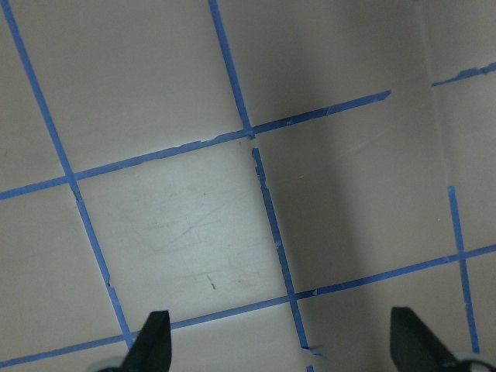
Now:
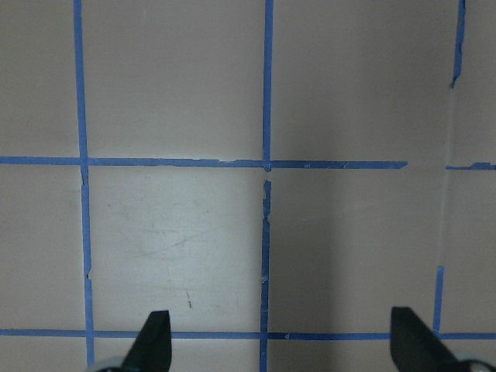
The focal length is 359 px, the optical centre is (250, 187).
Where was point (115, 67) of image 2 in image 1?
[71, 76]
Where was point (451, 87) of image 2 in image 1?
[416, 1]
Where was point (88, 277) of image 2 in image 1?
[110, 285]
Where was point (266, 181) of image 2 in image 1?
[253, 149]
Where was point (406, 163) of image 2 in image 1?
[389, 91]
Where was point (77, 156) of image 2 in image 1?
[63, 174]
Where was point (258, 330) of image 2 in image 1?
[285, 294]
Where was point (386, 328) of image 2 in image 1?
[409, 260]
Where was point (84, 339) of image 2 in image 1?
[124, 342]
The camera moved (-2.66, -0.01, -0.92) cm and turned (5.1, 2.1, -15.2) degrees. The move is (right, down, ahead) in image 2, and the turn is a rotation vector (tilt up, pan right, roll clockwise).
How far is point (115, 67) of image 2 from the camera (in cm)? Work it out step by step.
Same point in image 1: (71, 76)
Lens distortion: small
Corrected for the turn = (71, 76) rotated by (-5.1, -2.1, 15.2) degrees = (91, 64)
Shift in x = 91 - 115 = -24 px
Pixels from centre = 91 - 250 = -159 px
Depth = (focal length * move right - pixels from centre * move ahead) / shift = (359 * (-2.66) - (-159) * (-0.92)) / (-24) = (-954.94 - 146.28) / (-24) = -1101.22 / (-24) = 45.9 cm
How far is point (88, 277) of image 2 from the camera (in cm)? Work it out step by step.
Same point in image 1: (110, 285)
Lens distortion: small
Corrected for the turn = (110, 285) rotated by (-5.1, -2.1, 15.2) degrees = (65, 278)
Shift in x = 65 - 88 = -23 px
Pixels from centre = 65 - 250 = -185 px
Depth = (focal length * move right - pixels from centre * move ahead) / shift = (359 * (-2.66) - (-185) * (-0.92)) / (-23) = (-954.94 - 170.2) / (-23) = -1125.14 / (-23) = 48.9 cm
